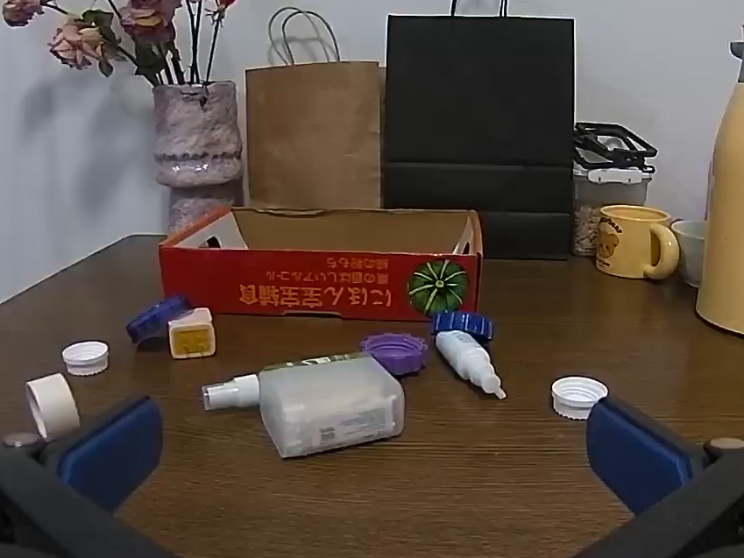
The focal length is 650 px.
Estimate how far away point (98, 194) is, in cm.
105.8
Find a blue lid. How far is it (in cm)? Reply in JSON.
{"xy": [148, 324], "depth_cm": 54.6}
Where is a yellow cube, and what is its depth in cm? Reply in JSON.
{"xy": [192, 332], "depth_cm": 54.5}
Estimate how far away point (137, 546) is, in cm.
6.1
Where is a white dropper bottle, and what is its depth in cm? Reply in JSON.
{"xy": [460, 348], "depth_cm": 51.4}
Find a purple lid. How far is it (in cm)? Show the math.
Pixel: (411, 348)
Edges: (360, 346), (424, 360)
Size in the image = √((424 - 360)² + (360 - 346)²) = 66 px
True size ≈ 5.3 cm
Distance = focal length × true size / size in the image = 650 × 5.3 / 66 = 52.2 cm
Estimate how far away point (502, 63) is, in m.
0.82
